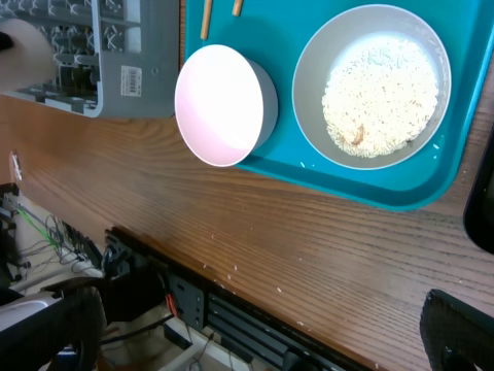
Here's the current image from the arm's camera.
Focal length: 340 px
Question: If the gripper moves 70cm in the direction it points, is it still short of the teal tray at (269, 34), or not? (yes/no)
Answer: No.

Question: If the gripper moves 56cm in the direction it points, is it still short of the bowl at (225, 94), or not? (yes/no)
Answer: No.

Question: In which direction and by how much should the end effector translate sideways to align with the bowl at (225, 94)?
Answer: 3.9cm left.

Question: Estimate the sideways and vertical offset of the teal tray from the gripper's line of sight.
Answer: 0.7cm right; 6.9cm up.

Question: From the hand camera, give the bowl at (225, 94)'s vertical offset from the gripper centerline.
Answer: 1.0cm up.

